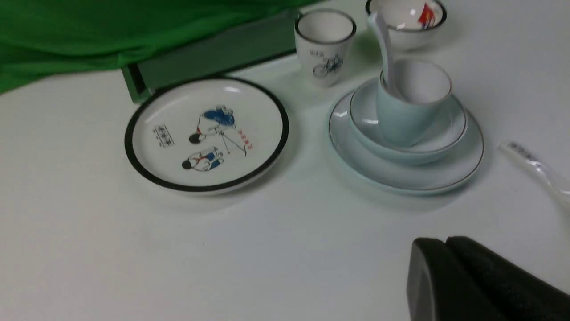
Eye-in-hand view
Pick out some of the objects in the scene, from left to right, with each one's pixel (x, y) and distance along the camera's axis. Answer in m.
1. green cloth: [39, 39]; 0.541 m
2. white plate with black rim: [210, 136]; 0.484 m
3. green box: [256, 42]; 0.619 m
4. white cup with black rim: [324, 37]; 0.530 m
5. ceramic spoon: [375, 21]; 0.393 m
6. white bowl with black rim: [412, 24]; 0.600 m
7. light blue cup: [423, 86]; 0.456 m
8. light blue plate: [449, 173]; 0.441 m
9. light blue plate: [449, 125]; 0.450 m
10. ceramic spoon: [558, 186]; 0.436 m

